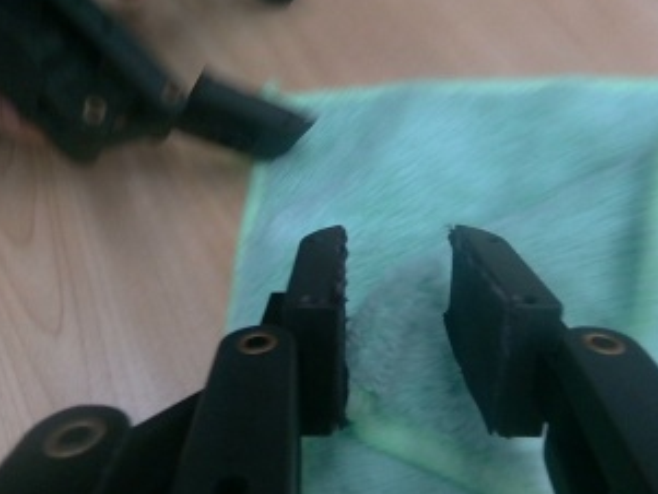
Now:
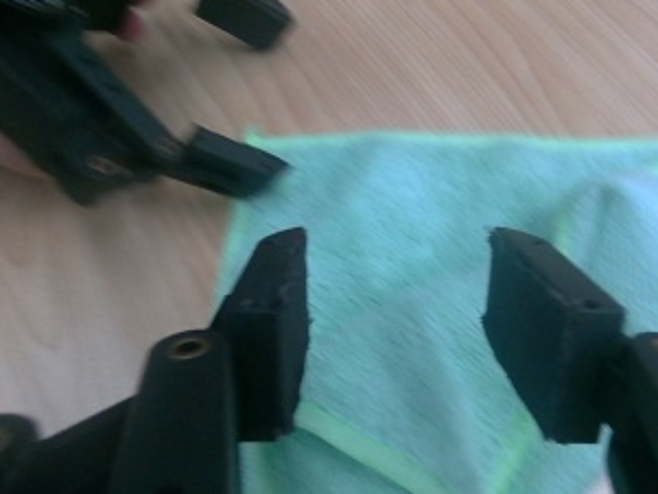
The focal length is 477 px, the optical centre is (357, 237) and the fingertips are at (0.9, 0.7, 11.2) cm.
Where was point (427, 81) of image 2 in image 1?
[466, 24]
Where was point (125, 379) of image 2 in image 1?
[134, 367]
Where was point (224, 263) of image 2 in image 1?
[242, 235]
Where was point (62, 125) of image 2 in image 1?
[47, 65]
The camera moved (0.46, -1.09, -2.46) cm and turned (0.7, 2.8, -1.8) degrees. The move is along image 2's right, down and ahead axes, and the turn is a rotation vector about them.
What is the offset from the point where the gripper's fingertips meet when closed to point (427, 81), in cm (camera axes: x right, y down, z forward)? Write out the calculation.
In image 1: (466, 24)
Lens distortion: small
Without the rotation = (466, 24) rotated by (-0.7, -2.8, 1.8) degrees = (448, 36)
Parallax in y = 36 − 81 = -45 px
Pixels from centre = 36 − 237 = -201 px
Depth = (focal length × move down − pixels from centre × move ahead) ÷ parallax = (477 × (-1.09) − (-201) × (-2.46)) ÷ (-45) = (-519.93 − 494.46) ÷ (-45) = -1014.39 ÷ (-45) = 22.5 cm
Right of the camera = (x − centre x) × depth ÷ focal length = (427 − 357) × 22.5 ÷ 477 = 3.3 cm
Down from the camera = (y − centre y) × depth ÷ focal length = (81 − 237) × 22.5 ÷ 477 = -7.4 cm
Offset = (right, down, depth) − fingertips = (3.3, -7.4, 22.5) − (0.9, 0.7, 11.2) = (2.4, -8.1, 11.3) cm
Between the fingers? no
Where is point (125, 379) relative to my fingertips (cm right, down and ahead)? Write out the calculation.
In image 1: (134, 367)
Lens distortion: small
Without the rotation = (134, 367) rotated by (-0.7, -2.8, 1.8) degrees = (100, 369)
Parallax in x = 100 − 125 = -25 px
Pixels from centre = 100 − 357 = -257 px
Depth = (focal length × move right − pixels from centre × move ahead) ÷ parallax = (477 × 0.46 − (-257) × (-2.46)) ÷ (-25) = (219.42 − 632.22) ÷ (-25) = -412.8 ÷ (-25) = 16.5 cm
Right of the camera = (x − centre x) × depth ÷ focal length = (125 − 357) × 16.5 ÷ 477 = -8.0 cm
Down from the camera = (y − centre y) × depth ÷ focal length = (379 − 237) × 16.5 ÷ 477 = 4.9 cm
Offset = (right, down, depth) − fingertips = (-8.0, 4.9, 16.5) − (0.9, 0.7, 11.2) = (-8.9, 4.2, 5.3) cm
Between the fingers? no
